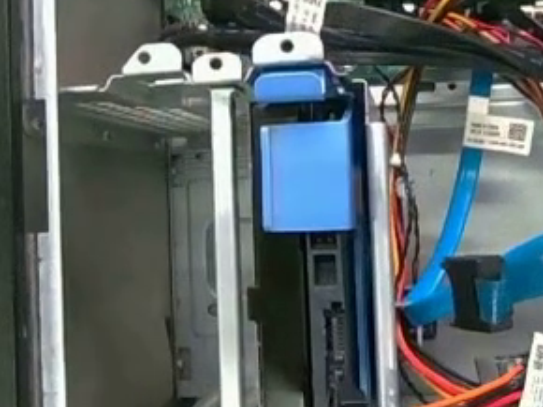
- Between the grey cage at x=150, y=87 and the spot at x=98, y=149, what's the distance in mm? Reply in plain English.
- Taking depth into account, the grey cage at x=150, y=87 and the spot at x=98, y=149 are 66 mm apart.
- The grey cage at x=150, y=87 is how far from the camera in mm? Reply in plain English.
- The grey cage at x=150, y=87 lies at roughly 197 mm from the camera.
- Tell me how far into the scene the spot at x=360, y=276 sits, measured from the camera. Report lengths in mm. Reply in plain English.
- The camera is separated from the spot at x=360, y=276 by 186 mm.
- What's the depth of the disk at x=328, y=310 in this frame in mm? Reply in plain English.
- The disk at x=328, y=310 appears at a camera distance of 183 mm.
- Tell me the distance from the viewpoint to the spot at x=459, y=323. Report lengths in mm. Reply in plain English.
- The camera sees the spot at x=459, y=323 at a depth of 213 mm.
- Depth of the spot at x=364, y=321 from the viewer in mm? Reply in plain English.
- The z-distance from the camera to the spot at x=364, y=321 is 187 mm.
